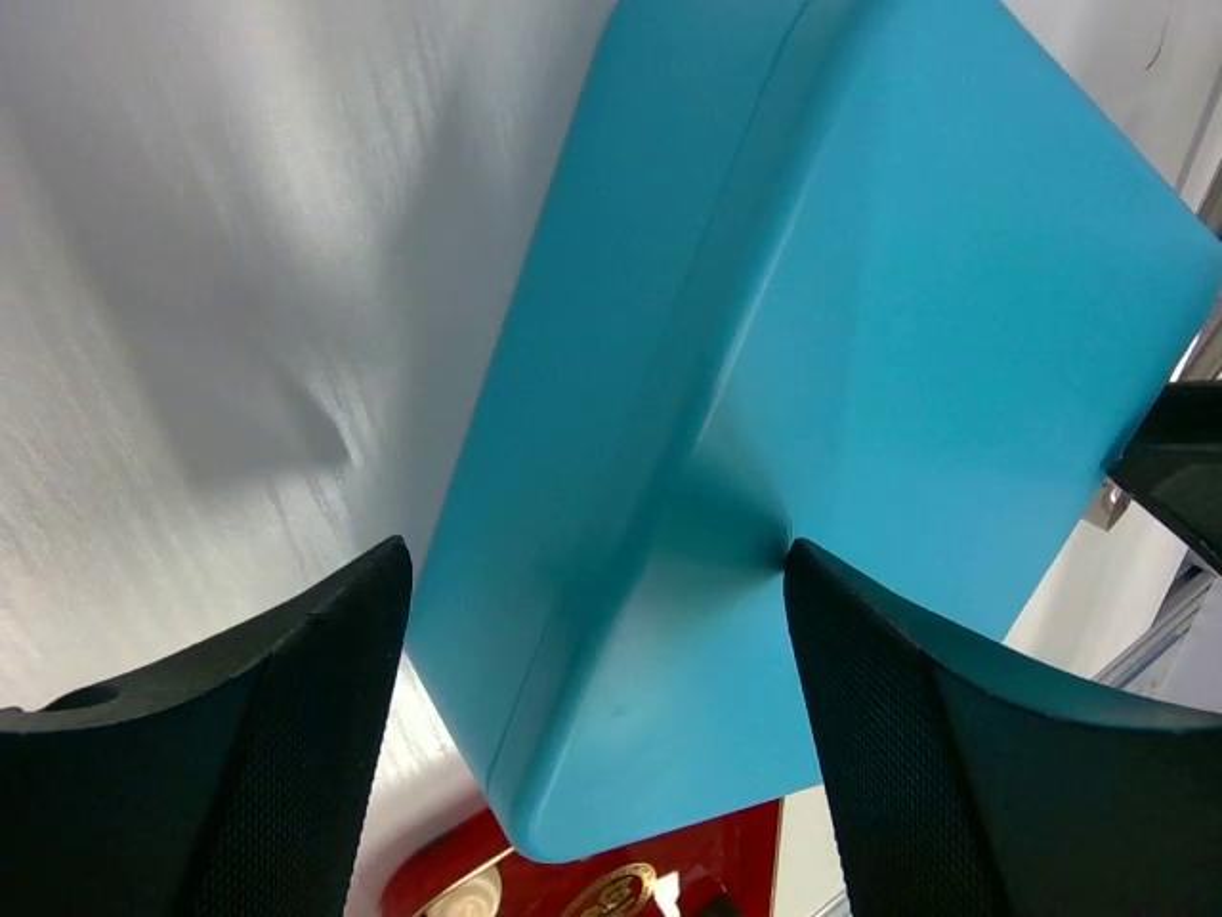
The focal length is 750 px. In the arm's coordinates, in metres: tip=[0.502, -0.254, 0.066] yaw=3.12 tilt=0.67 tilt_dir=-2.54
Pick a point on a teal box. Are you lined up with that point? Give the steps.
Teal box: pixel (860, 295)
Spot straight below the gripper: (596, 554)
Offset right in the image ~ 0.038 m
Offset up in the image ~ 0.052 m
Image right, in the arm's axes = (cos(yaw), sin(yaw)) = (cos(3.12), sin(3.12)) = (-1.000, 0.022)
Image up, in the arm's axes = (-sin(yaw), cos(yaw)) = (-0.022, -1.000)
Move = offset right * image right + offset up * image up = 0.038 * (-1.000, 0.022) + 0.052 * (-0.022, -1.000) = (-0.039, -0.051) m
Target = tip + move = (0.502, -0.254) + (-0.039, -0.051) = (0.463, -0.305) m
Distance to move = sqrt((-0.039)**2 + (-0.051)**2) = 0.064 m
Lined up (within 0.02 m)? 0.064 >= 0.02, so no
